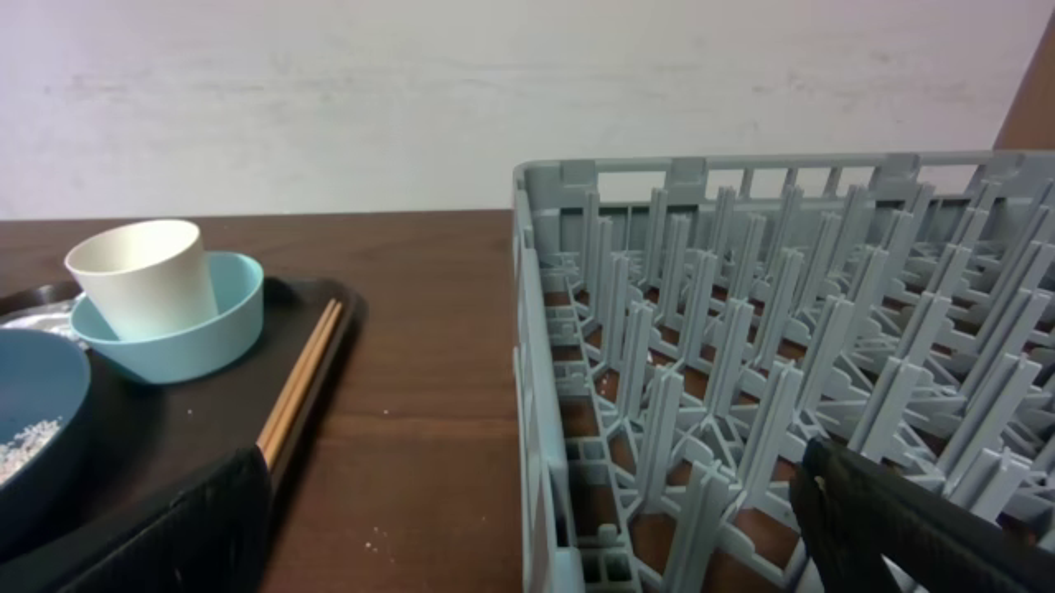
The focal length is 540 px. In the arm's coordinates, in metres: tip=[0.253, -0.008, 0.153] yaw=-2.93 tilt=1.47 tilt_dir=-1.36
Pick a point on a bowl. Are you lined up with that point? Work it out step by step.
Bowl: at (177, 356)
Going straight down, the gripper lands: below the picture
Offset right in the picture ≈ -0.228 m
Offset up in the picture ≈ 0.213 m
Picture right, in the arm's axes = (cos(yaw), sin(yaw)) = (cos(-2.93), sin(-2.93)) = (-0.978, -0.210)
Picture up, in the arm's axes = (-sin(yaw), cos(yaw)) = (0.210, -0.978)
Move = offset right × picture right + offset up × picture up = -0.228 × (-0.978, -0.210) + 0.213 × (0.210, -0.978) = (0.268, -0.160) m
Goal = tip + move = (0.253, -0.008) + (0.268, -0.160) = (0.521, -0.168) m
Length of the move = √(0.268² + (-0.160)²) = 0.312 m
Lined up (within 0.02 m)? 0.312 ≥ 0.02, so no
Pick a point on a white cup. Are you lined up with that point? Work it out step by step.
White cup: at (137, 249)
Going straight down, the gripper lands: below the picture
Offset right in the picture ≈ -0.266 m
Offset up in the picture ≈ 0.263 m
Picture right, in the arm's axes = (cos(yaw), sin(yaw)) = (cos(-2.93), sin(-2.93)) = (-0.978, -0.210)
Picture up, in the arm's axes = (-sin(yaw), cos(yaw)) = (0.210, -0.978)
Move = offset right × picture right + offset up × picture up = -0.266 × (-0.978, -0.210) + 0.263 × (0.210, -0.978) = (0.315, -0.201) m
Goal = tip + move = (0.253, -0.008) + (0.315, -0.201) = (0.568, -0.209) m
Length of the move = √(0.315² + (-0.201)²) = 0.374 m
Lined up (within 0.02 m)? 0.374 ≥ 0.02, so no
